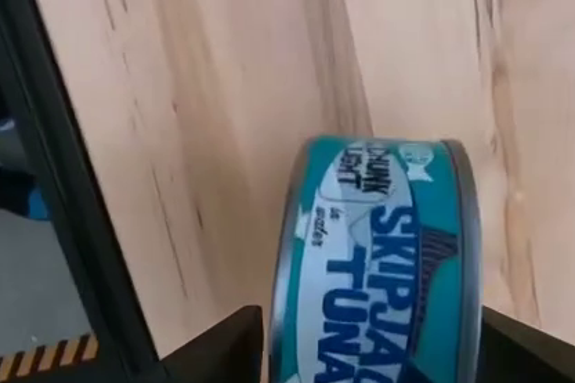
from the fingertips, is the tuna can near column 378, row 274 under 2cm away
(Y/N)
N.
